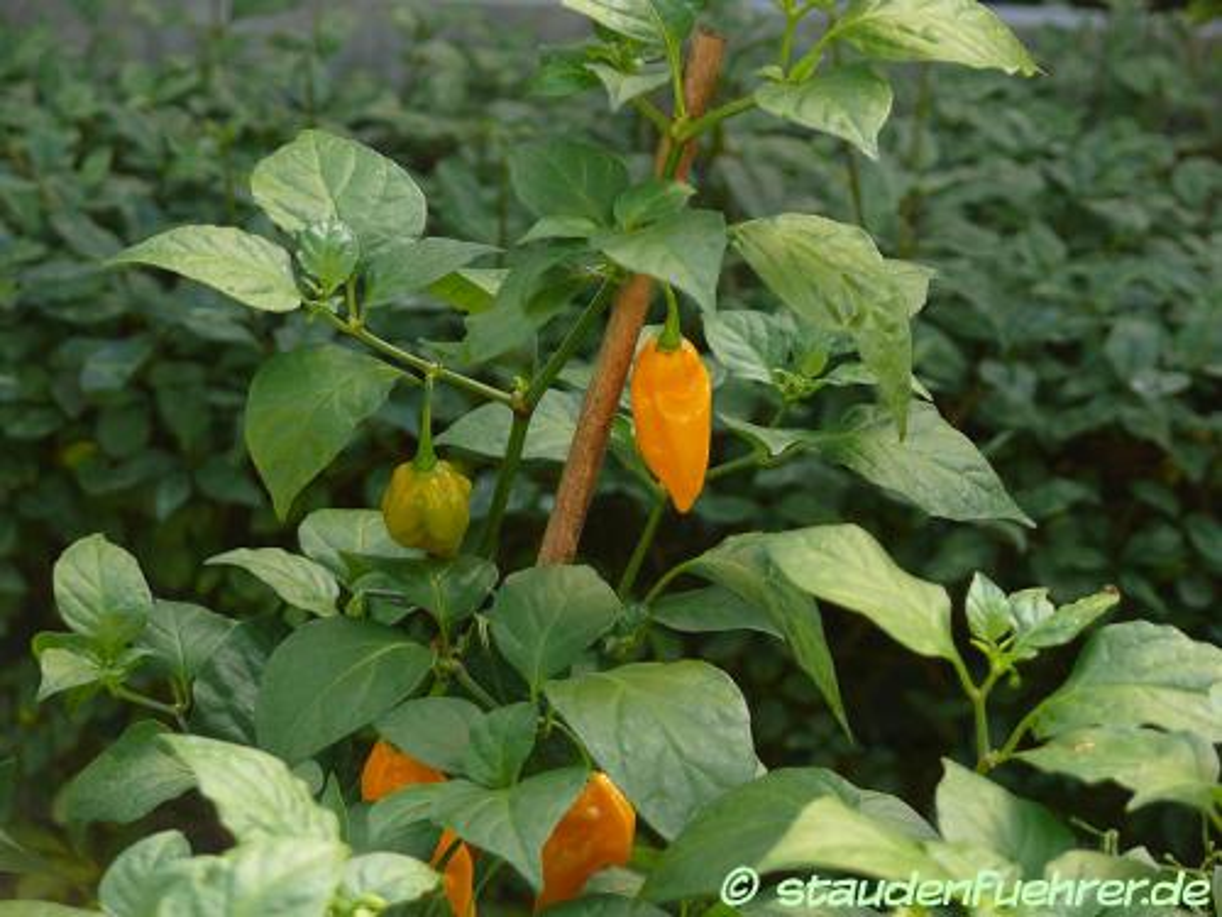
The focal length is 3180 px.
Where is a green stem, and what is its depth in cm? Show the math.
Location: (531, 407)
Edge pixels: (482, 551), (609, 277)
Span in the image = √((609 - 482)² + (551 - 277)²) = 302 px
Actual span ≈ 10.0 cm
Distance from the camera = focal length · actual span / span in the image = 3180 · 10.0 / 302 = 105.3 cm
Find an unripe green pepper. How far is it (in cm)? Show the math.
Location: (428, 497)
Edge pixels: (426, 375), (431, 553)
Span in the image = √((431 - 426)² + (553 - 375)²) = 178 px
Actual span ≈ 6.1 cm
Distance from the camera = focal length · actual span / span in the image = 3180 · 6.1 / 178 = 109.0 cm
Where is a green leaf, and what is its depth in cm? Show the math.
Location: (793, 835)
Edge pixels: (658, 859), (927, 825)
Span in the image = √((927 - 658)² + (859 - 825)²) = 271 px
Actual span ≈ 8.0 cm
Distance from the camera = focal length · actual span / span in the image = 3180 · 8.0 / 271 = 93.9 cm
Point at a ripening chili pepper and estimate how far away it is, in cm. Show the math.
Location: (673, 412)
Edge pixels: (668, 289), (683, 512)
Span in the image = √((683 - 668)² + (512 - 289)²) = 224 px
Actual span ≈ 7.5 cm
Distance from the camera = focal length · actual span / span in the image = 3180 · 7.5 / 224 = 106.5 cm
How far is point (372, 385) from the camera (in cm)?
104.9
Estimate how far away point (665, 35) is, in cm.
101.4
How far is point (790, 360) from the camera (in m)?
1.216
